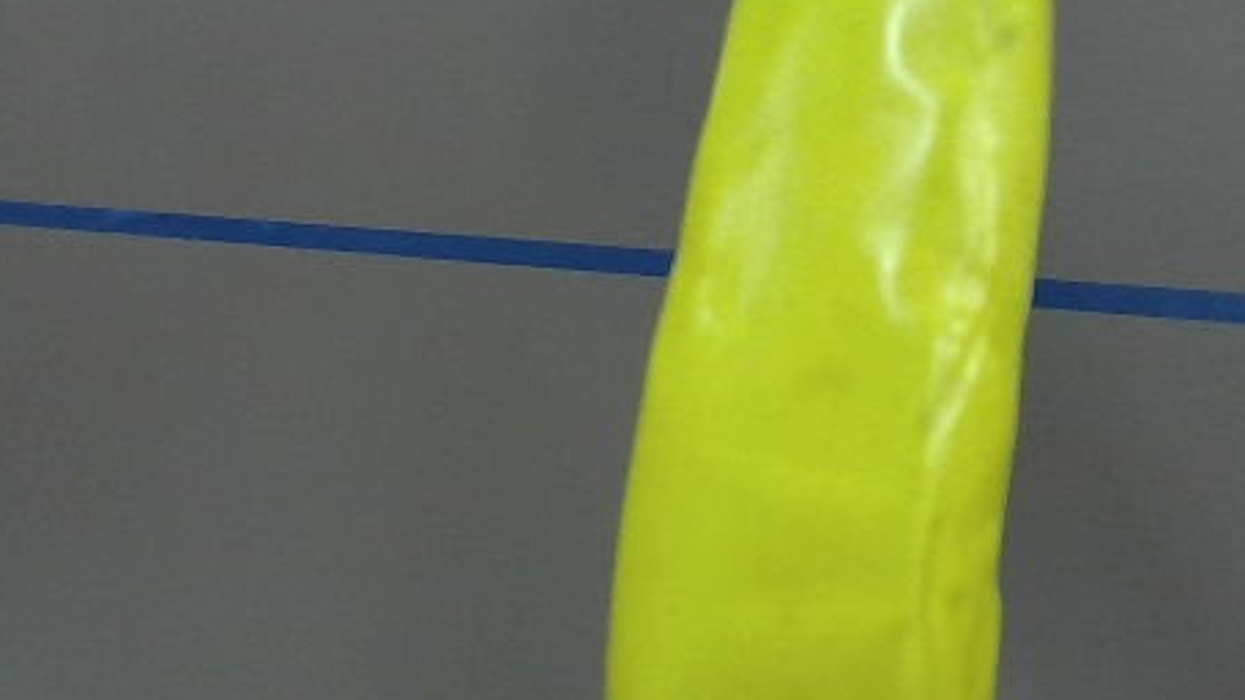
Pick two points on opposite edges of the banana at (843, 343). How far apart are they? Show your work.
Physical size ≈ 3.9 cm
Opposite edges: (658, 326), (1020, 361)
Size in pixels = √((1020 − 658)² + (361 − 326)²) = 364 px
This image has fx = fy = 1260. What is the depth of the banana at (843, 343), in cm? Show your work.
Depth = focal length × physical size / size in pixels = 1260 × 3.9 / 364 = 13.5 cm
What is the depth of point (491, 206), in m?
0.476
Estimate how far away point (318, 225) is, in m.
0.496
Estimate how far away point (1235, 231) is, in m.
0.408
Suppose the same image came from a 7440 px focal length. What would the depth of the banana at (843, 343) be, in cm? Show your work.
Depth = focal length × physical size / size in pixels = 7440 × 3.9 / 364 = 79.7 cm
